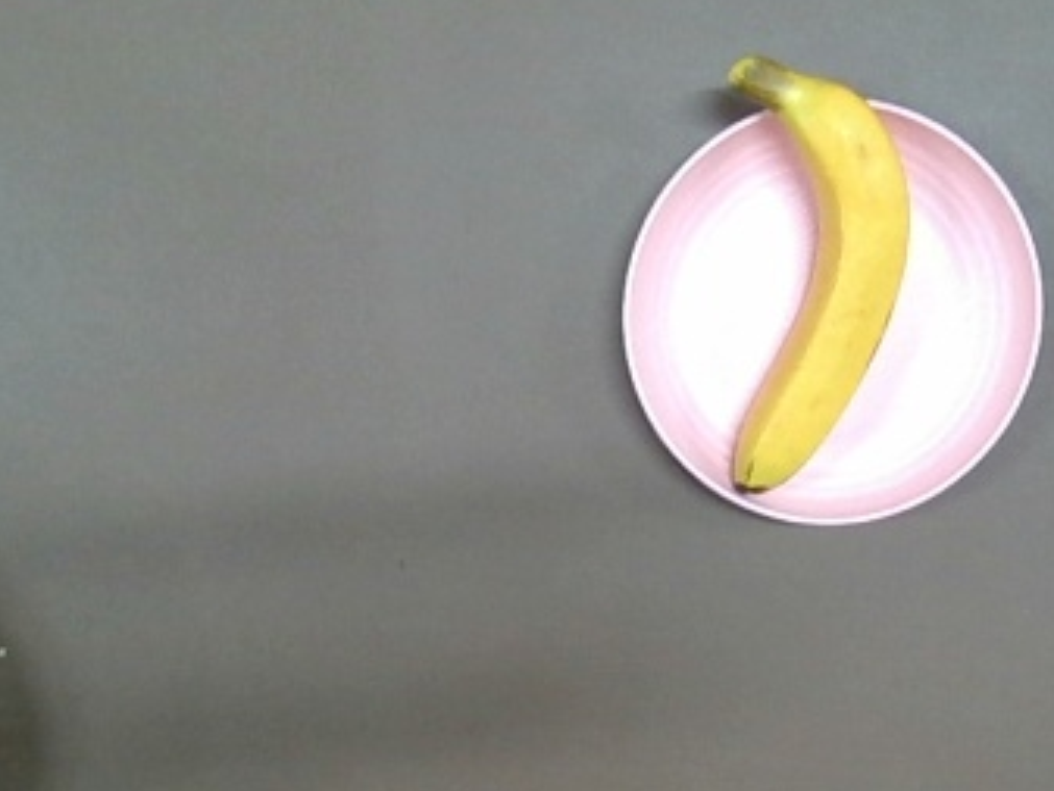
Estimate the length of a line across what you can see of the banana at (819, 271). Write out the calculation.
Actual span ≈ 16.1 cm
Endpoints: (818, 76), (821, 441)
Span in pixels = √((821 − 818)² + (441 − 76)²) = 365 px
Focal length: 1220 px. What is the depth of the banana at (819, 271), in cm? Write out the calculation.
Distance = focal length × actual span ÷ span in pixels = 1220 × 16.1 ÷ 365 = 53.8 cm
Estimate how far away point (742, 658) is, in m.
0.627
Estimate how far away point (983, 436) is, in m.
0.588
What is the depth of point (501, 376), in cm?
59.7
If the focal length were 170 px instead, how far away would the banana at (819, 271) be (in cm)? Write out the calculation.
Distance = focal length × actual span ÷ span in pixels = 170 × 16.1 ÷ 365 = 7.5 cm
